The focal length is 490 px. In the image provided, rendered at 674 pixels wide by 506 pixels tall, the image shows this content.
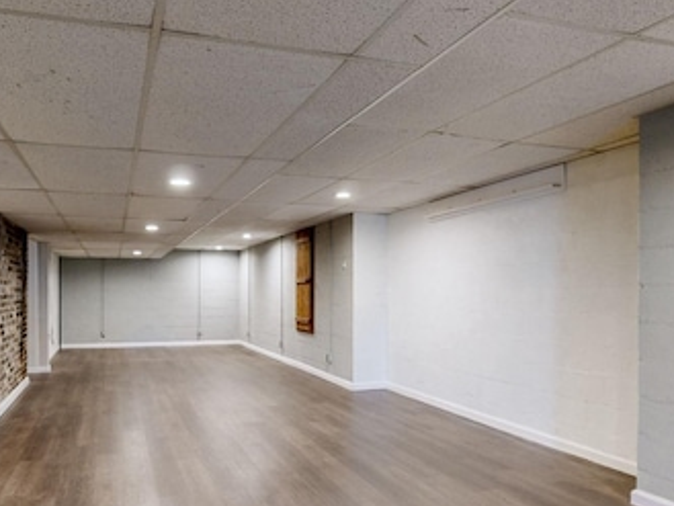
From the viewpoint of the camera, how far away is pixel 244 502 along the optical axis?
2.90 metres

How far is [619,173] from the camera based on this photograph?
13.1 feet

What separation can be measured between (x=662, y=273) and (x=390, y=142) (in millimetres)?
1742

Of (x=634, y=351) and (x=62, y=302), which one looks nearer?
(x=634, y=351)

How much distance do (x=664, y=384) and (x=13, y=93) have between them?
3815 mm

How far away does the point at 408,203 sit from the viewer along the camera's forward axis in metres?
6.04

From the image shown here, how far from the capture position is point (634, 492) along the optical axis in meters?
3.26

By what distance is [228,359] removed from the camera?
9.02 metres

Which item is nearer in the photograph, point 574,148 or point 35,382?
point 574,148

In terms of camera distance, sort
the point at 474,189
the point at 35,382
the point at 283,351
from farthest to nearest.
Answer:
the point at 283,351 → the point at 35,382 → the point at 474,189

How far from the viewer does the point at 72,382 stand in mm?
6460

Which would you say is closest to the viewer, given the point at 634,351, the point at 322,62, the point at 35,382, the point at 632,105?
the point at 322,62

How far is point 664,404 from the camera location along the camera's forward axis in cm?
315

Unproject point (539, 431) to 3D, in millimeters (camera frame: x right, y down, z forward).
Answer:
(1668, 1556, 4507)

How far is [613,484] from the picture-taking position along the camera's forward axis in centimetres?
360

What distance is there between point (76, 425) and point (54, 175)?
2.51 m

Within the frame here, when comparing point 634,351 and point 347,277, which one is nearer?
point 634,351

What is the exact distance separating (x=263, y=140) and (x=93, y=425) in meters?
3.36

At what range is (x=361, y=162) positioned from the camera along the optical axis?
3901 millimetres

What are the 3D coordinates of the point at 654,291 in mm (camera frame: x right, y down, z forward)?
(1784, 253, 3261)

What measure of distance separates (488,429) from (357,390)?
1.93 meters

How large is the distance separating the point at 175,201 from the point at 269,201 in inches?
40.2

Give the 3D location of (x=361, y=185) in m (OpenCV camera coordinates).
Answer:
(0.17, -0.61, 4.78)
